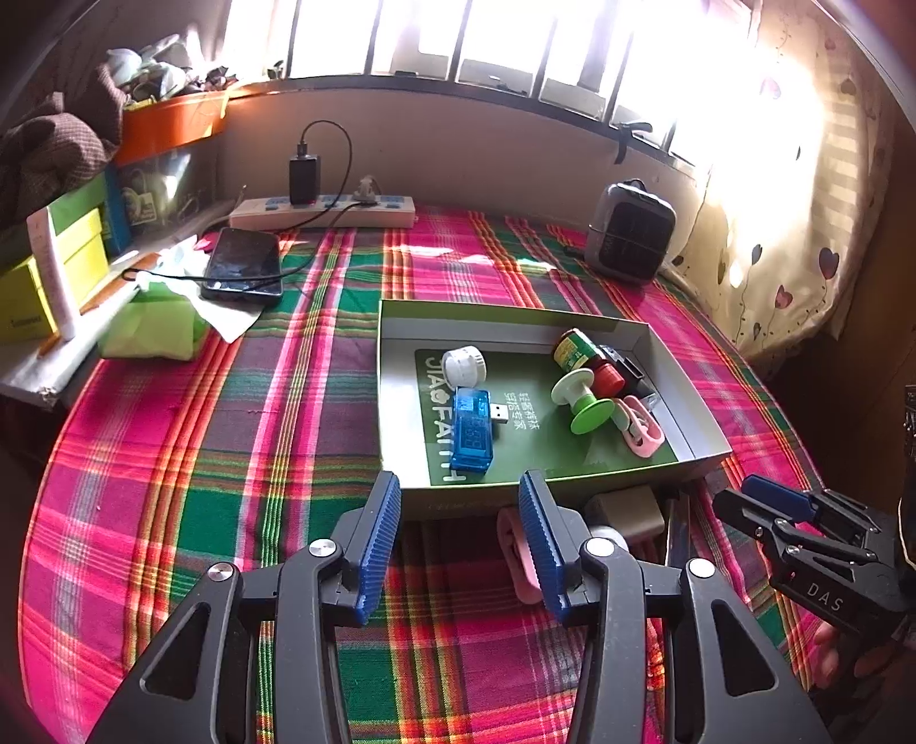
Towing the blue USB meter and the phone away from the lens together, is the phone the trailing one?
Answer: no
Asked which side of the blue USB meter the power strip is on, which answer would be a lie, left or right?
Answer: right
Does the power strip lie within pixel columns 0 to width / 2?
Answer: yes
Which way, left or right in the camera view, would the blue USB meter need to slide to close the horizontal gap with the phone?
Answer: left
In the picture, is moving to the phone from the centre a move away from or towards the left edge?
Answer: towards
